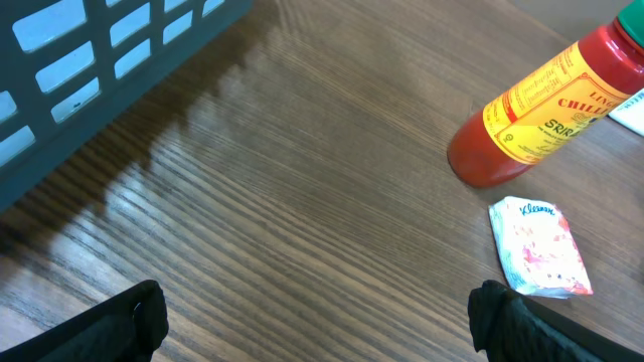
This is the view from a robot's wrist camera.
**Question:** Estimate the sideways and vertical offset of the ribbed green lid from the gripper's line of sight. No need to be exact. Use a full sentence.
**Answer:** The gripper is lined up with the ribbed green lid once it moves 7 inches right and 3 inches up.

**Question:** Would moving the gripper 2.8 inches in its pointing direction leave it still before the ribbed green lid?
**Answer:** yes

